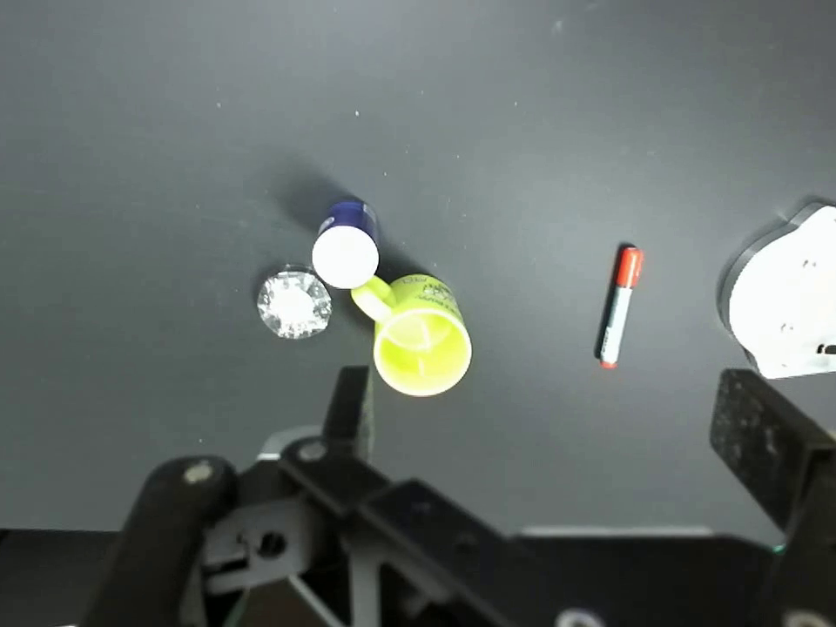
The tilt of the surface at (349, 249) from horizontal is 3°.
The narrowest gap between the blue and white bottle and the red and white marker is 24.8 cm.
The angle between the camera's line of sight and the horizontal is 67°.
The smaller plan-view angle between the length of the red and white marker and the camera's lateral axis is 84°.
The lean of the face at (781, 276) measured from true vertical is 90°.
